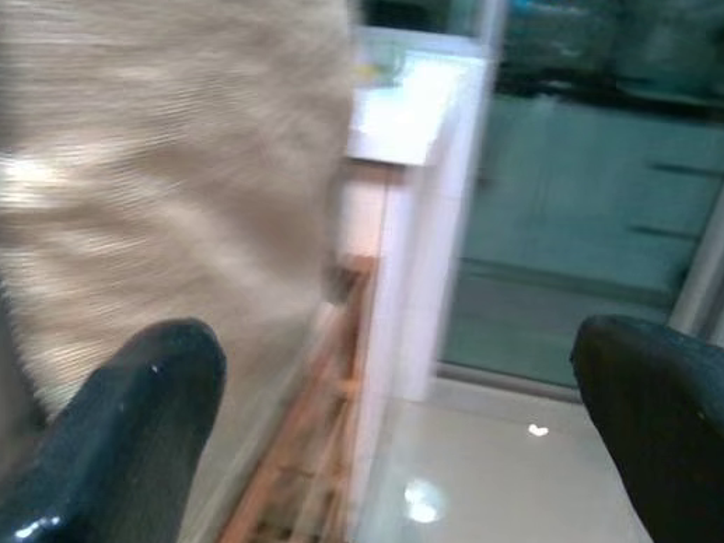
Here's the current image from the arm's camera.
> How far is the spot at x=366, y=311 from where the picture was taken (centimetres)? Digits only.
72.4
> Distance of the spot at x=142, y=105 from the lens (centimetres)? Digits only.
20.0
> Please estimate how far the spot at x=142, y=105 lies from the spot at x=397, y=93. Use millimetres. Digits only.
785
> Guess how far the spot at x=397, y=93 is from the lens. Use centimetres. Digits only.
93.8
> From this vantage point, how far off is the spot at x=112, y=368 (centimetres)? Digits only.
7.6
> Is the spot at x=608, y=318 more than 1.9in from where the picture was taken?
Yes
